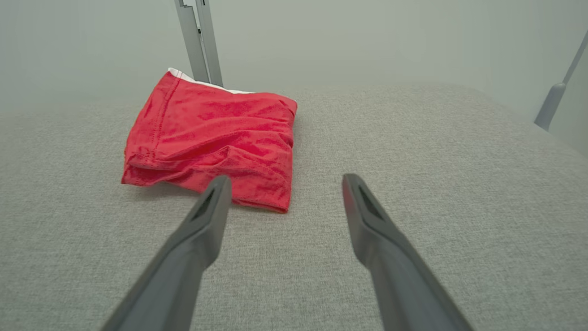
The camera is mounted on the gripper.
(1) Guess how far the point at (514, 184) is from the lens. I need it in centimetres.
Solution: 26.3
(2) From where the camera sits, does the point at (563, 130) lie nearer than the point at (191, 266)? (Y/N)
Solution: N.
(3) What's the distance from my viewpoint to the point at (524, 63), in centimetres?
Solution: 75.1
(4) Estimate the camera's range to the point at (154, 228). I need it in centimetres.
Solution: 21.9
(5) Estimate depth: the point at (61, 212). I need it in centimetres.
Solution: 23.2
(6) Where along the depth axis is the point at (565, 307), counting from the camera, in centimetres?
Solution: 17.8
(7) Distance, the point at (565, 307) to the point at (563, 130), in centimetres?
Solution: 96.7
